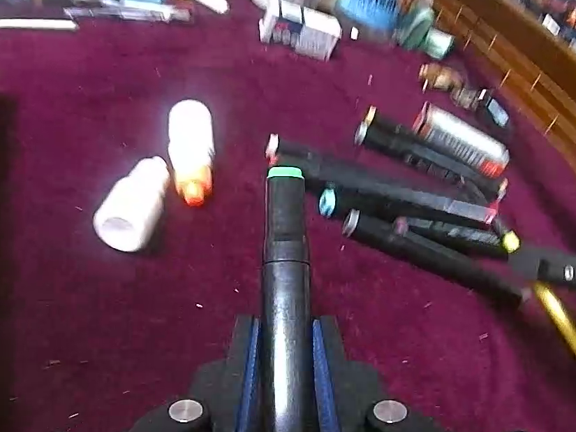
Operator: Does a 6 centimetres opening suffice to grasp the white bottle located at 190,119 across its width? Write 1 for yes and 0 for no.
Robot: 1
Operator: So how far away from us is the maroon cloth located at 100,334 in this picture? (Unit: centimeters) Roughly is fine. Number only.
Robot: 17
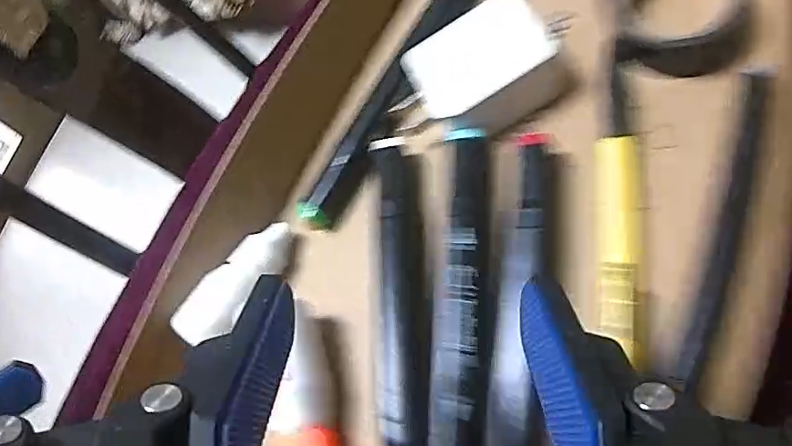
Operator: Does a 8 centimetres opening suffice to grasp the white adapter located at 496,66 across its width? Write 1 for yes and 0 for no.
Robot: 1
Operator: So how far away from us is the white adapter located at 496,66 in this picture? (Unit: centimeters) Roughly is fine. Number only.
Robot: 21
